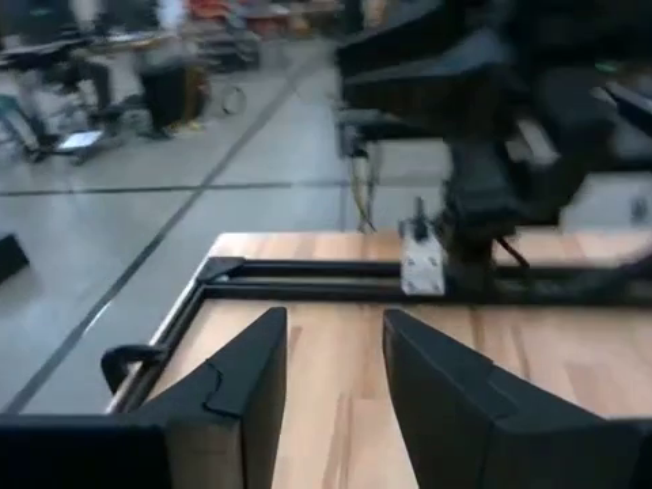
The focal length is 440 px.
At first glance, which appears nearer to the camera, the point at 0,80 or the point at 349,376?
the point at 349,376

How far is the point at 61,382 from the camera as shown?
164.1cm

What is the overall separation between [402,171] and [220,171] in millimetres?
1316

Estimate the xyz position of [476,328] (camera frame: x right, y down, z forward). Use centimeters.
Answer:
(17.7, 9.9, 53.4)

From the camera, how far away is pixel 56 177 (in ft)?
11.428

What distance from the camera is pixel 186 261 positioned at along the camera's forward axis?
7.505ft

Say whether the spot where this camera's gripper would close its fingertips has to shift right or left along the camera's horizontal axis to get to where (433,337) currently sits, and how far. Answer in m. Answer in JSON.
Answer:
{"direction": "right", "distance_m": 0.019}

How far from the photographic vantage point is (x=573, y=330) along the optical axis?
0.517 metres

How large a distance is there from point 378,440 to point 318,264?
0.933 ft

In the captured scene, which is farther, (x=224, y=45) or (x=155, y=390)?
(x=224, y=45)

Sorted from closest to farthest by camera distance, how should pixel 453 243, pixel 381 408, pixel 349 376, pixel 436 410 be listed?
1. pixel 436 410
2. pixel 381 408
3. pixel 349 376
4. pixel 453 243

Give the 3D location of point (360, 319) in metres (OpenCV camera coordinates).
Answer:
(0.043, 0.096, 0.563)

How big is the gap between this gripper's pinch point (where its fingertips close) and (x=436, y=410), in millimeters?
39

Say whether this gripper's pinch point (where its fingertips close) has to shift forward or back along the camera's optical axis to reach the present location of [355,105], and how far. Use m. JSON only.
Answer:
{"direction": "forward", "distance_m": 0.129}

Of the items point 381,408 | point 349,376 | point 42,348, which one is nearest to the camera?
point 381,408

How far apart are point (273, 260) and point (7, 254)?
2350 mm

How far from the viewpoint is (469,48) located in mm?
217

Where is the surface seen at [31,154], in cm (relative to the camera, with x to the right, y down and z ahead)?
(-259.2, -79.7, 368.0)

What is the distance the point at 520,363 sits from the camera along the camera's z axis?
0.484 meters

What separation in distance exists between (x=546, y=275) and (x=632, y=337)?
0.113 meters

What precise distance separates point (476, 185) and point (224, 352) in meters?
0.452

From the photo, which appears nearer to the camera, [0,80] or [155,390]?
[155,390]

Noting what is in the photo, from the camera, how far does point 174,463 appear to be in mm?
36

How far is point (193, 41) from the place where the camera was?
4804 mm

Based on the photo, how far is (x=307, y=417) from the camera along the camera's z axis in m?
0.447

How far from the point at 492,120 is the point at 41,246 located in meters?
2.973

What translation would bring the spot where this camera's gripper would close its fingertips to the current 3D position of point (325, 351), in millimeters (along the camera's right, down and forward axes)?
(-4, 107, 415)
